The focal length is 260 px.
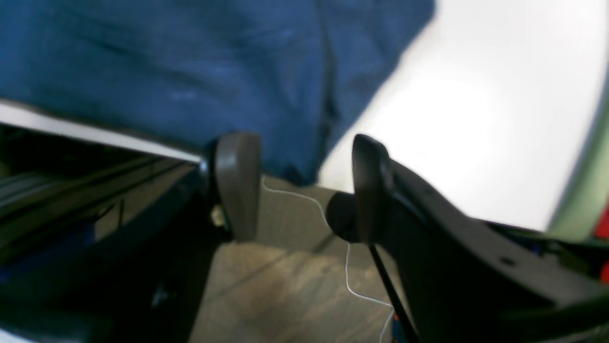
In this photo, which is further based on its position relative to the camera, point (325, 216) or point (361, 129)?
point (325, 216)

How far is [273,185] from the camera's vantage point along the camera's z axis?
92.1 centimetres

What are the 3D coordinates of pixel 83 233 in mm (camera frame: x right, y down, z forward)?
(-275, 77, 320)

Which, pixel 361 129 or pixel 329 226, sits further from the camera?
pixel 329 226

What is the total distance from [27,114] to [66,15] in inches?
2.65

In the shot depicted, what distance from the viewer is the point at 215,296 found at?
3.423ft

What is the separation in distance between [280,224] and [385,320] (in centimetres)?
62.0

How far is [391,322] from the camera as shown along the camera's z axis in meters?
1.099

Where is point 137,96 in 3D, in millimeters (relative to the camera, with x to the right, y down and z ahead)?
(-100, -45, 156)

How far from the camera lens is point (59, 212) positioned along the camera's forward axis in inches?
11.45

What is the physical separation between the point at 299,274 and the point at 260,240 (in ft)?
0.681

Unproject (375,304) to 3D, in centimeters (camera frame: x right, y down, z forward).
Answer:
(29.0, 54.4, 107.2)

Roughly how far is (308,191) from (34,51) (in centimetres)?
81.2

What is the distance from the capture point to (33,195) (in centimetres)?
26.3

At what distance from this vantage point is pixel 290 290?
1.045 meters

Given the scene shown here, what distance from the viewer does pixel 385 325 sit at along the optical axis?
1.101 meters

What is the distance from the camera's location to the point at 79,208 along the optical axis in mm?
314

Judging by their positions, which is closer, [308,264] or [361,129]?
[361,129]

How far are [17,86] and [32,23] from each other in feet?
0.122

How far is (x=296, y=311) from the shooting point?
42.08 inches

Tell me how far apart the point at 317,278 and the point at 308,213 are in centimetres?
28.4
